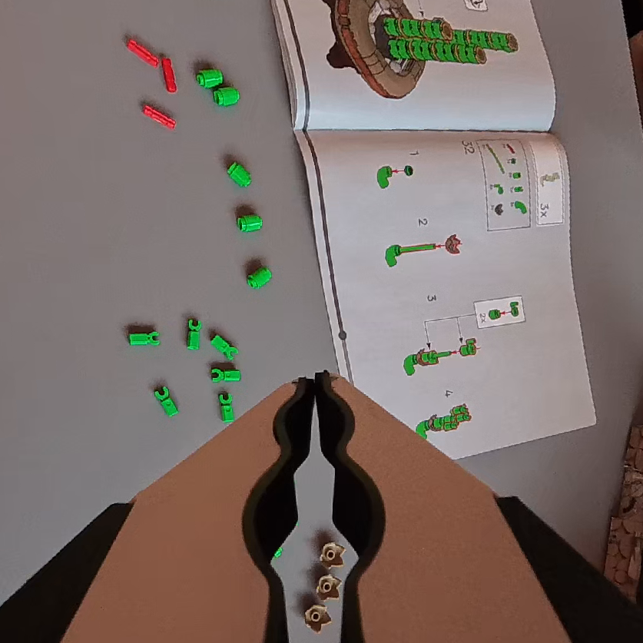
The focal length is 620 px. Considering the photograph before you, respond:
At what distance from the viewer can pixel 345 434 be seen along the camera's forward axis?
0.364 ft

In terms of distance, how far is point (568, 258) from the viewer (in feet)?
1.363

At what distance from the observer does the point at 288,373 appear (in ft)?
1.083

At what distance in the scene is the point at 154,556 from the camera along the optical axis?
8.2 cm

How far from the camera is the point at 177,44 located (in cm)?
34.5

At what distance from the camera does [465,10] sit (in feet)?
1.362

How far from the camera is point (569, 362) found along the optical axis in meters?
0.403

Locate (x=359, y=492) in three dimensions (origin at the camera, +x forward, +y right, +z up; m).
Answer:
(0.096, 0.006, -0.028)

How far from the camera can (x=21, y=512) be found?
0.269 m

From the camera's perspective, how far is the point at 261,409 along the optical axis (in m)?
0.119
